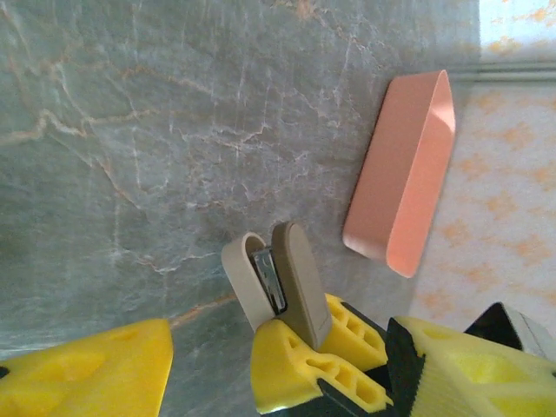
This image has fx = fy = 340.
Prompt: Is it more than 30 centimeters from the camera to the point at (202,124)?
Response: no

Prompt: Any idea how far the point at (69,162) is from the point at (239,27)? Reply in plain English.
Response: I get 9.7 centimeters.

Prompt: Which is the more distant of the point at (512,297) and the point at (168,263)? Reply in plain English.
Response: It would be the point at (512,297).

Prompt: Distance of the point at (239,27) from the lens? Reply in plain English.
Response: 15.7 centimeters from the camera.

